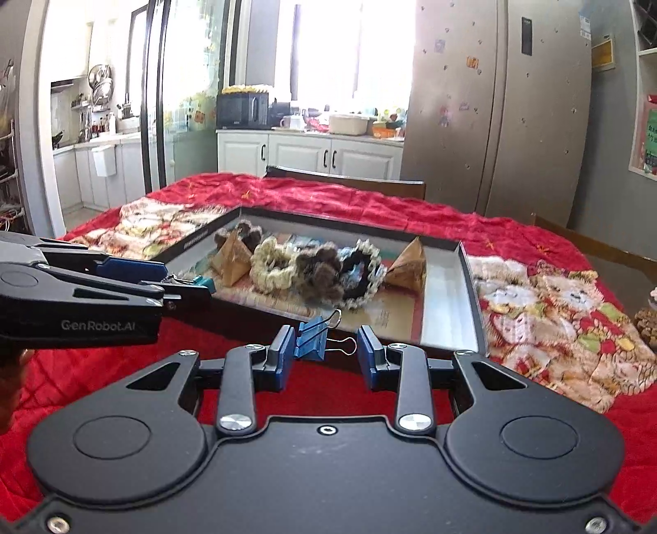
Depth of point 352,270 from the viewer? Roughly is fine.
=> It's 32cm away.
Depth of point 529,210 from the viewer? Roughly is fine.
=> It's 122cm away.
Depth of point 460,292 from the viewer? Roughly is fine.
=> It's 31cm away.
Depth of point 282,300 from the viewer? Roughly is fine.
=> It's 30cm away.
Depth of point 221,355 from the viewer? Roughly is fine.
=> It's 23cm away.
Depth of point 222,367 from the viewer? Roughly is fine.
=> It's 8cm away.
